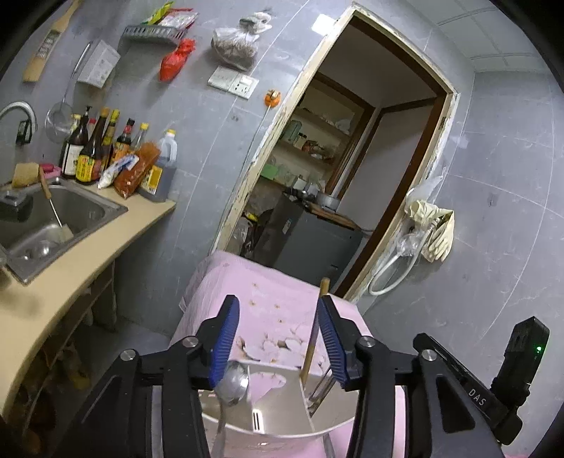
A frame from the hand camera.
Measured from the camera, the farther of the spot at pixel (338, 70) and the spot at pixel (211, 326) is the spot at pixel (338, 70).
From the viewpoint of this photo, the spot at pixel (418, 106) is 113.8 cm away.
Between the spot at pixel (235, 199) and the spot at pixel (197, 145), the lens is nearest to the spot at pixel (197, 145).
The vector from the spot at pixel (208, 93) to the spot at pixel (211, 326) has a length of 81.1 cm.
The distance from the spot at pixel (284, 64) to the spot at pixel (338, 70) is 148.6 cm.
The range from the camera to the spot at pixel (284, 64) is 59.6 cm.
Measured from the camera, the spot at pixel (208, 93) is 60.9 cm away.
